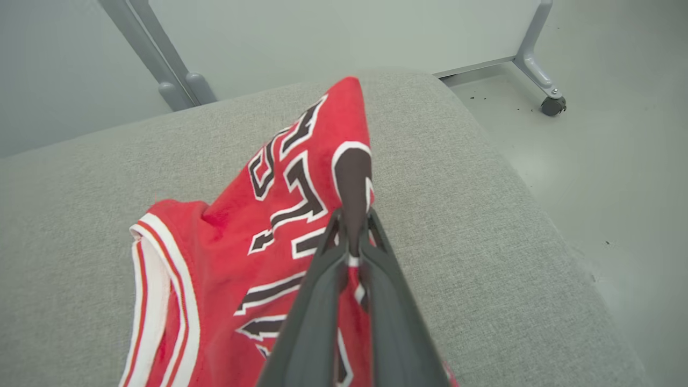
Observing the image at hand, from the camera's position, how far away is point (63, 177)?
28.1cm

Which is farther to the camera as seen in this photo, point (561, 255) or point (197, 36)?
point (197, 36)

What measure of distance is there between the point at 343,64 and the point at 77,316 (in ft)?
2.139

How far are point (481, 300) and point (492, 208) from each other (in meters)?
0.078

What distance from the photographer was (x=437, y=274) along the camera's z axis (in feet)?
0.626

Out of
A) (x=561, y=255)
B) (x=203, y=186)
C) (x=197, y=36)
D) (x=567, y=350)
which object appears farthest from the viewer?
(x=197, y=36)

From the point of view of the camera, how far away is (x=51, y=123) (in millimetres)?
574

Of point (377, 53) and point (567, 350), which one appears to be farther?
point (377, 53)

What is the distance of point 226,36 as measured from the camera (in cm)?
54.3

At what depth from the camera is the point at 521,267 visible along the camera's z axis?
18.9cm

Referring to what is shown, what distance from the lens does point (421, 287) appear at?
18.6 centimetres

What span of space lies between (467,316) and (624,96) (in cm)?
105.7

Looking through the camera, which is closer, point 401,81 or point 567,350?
point 567,350

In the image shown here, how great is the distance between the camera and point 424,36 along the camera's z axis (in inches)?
25.50

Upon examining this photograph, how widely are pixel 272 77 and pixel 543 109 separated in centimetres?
79.1

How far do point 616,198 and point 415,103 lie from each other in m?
0.624

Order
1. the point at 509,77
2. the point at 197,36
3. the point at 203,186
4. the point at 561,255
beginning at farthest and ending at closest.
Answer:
the point at 509,77 > the point at 197,36 > the point at 203,186 > the point at 561,255

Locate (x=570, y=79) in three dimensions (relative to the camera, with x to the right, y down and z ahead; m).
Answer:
(0.745, -0.371, 0.836)

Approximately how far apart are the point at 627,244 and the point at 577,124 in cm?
37.5

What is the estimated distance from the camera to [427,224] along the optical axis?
214mm

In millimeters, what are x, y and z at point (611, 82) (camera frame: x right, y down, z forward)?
(869, -356, 810)

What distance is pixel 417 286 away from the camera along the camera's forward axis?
0.613ft

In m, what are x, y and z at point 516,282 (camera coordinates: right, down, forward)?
(0.122, 0.063, 0.183)
